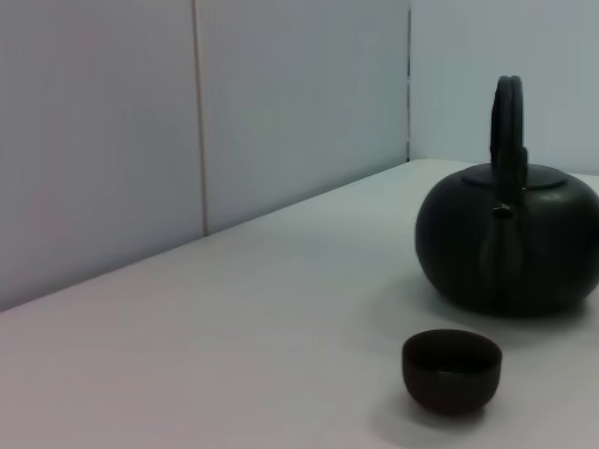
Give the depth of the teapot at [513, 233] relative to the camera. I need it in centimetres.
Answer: 40.6 centimetres
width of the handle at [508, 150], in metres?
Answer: 0.020 metres
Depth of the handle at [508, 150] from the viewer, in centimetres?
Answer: 44.8 centimetres
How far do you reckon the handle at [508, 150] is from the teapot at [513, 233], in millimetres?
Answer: 63 millimetres
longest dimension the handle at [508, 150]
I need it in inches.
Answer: 3.3 inches
